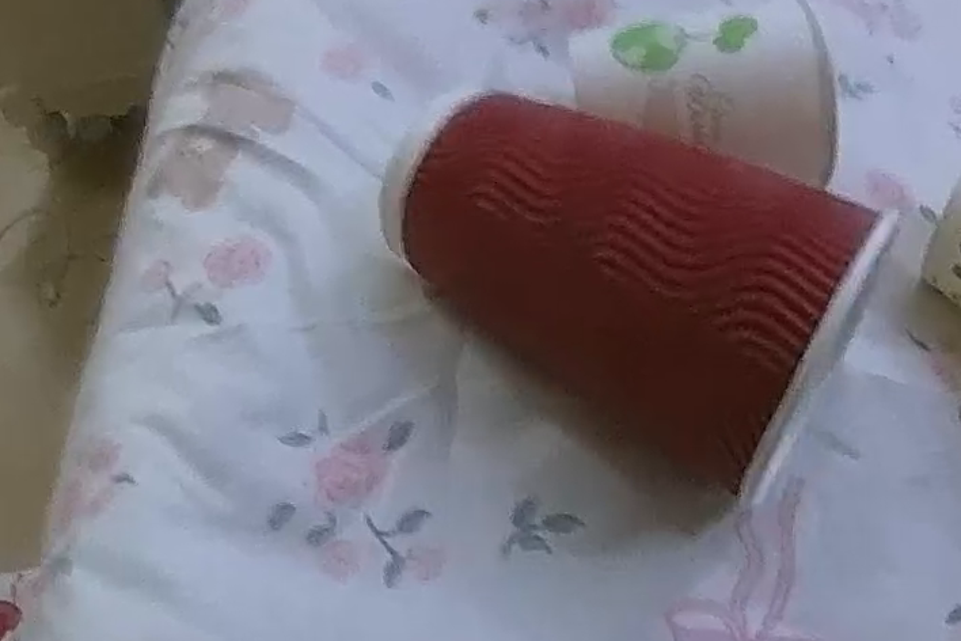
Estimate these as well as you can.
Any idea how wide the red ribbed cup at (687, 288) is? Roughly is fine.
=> 7 centimetres.
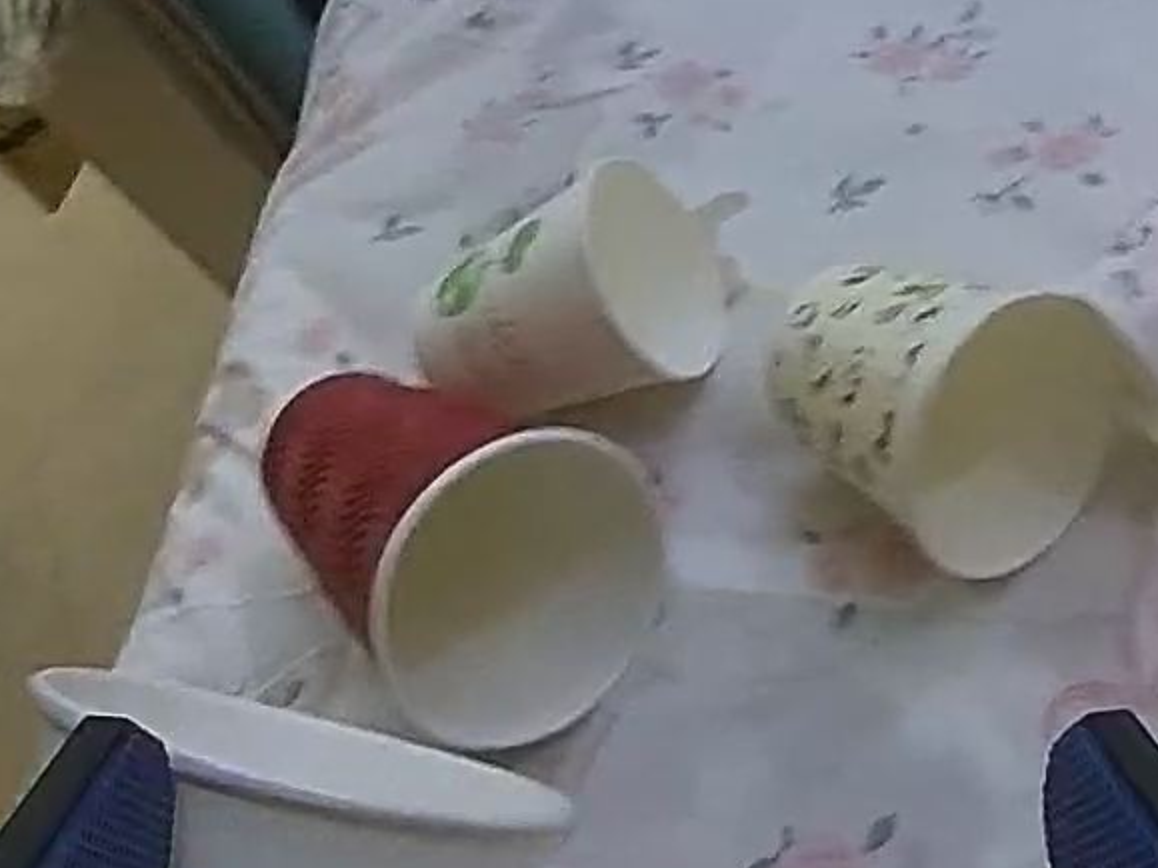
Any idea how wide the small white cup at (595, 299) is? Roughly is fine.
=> 6 centimetres.
